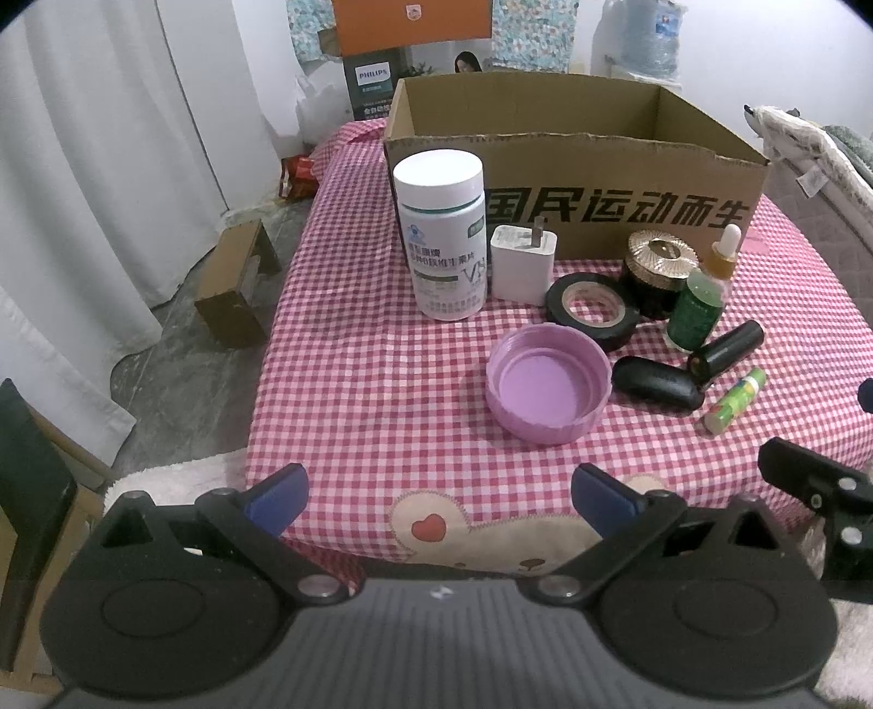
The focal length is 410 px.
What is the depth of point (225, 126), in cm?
110.2
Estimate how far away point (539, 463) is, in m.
0.22
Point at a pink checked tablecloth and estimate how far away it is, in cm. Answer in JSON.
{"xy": [354, 392], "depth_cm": 25.4}
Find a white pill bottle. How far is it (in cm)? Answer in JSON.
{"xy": [441, 240], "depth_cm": 22.7}
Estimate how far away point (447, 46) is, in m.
0.89
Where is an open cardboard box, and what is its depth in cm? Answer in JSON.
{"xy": [573, 163], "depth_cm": 24.0}
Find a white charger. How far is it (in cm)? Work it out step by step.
Position in the image: (523, 263)
Endpoints: (491, 260), (553, 266)
Span in pixels = √((553 - 491)² + (266 - 260)²) = 62 px
Real span ≈ 4.2 cm
Depth = focal length × real span / span in pixels = 410 × 4.2 / 62 = 27.8 cm
